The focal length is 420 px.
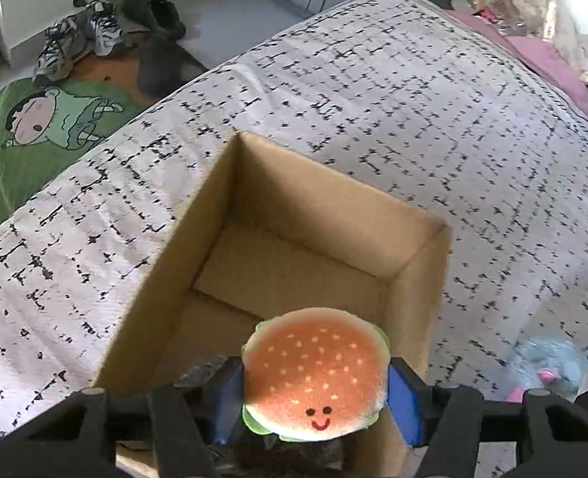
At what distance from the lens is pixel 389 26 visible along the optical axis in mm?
539

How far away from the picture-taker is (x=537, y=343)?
0.267 m

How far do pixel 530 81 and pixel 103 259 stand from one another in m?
0.662

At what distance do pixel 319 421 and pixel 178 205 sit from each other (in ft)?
0.795

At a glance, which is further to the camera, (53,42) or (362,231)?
(53,42)

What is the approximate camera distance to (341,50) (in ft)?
1.584

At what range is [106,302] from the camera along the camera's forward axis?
27.4cm

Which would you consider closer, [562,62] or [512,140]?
[512,140]

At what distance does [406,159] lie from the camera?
40.9cm

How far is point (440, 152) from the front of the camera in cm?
43.1

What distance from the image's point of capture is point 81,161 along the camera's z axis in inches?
12.77

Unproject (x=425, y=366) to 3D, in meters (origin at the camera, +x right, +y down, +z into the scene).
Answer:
(0.069, 0.066, 0.203)

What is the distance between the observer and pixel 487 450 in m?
0.268

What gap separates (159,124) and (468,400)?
345 millimetres

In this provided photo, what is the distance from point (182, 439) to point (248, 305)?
0.221 metres

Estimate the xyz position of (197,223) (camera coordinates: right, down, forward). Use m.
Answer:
(-0.059, -0.010, 0.252)

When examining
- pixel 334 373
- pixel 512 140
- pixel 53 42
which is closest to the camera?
pixel 334 373

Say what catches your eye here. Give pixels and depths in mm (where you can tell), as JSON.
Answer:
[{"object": "green cartoon rug", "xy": [36, 140], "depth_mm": 857}, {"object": "bed", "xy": [434, 90], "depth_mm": 494}, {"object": "open cardboard box", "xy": [216, 207]}, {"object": "plush hamburger", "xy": [317, 374], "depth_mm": 128}]
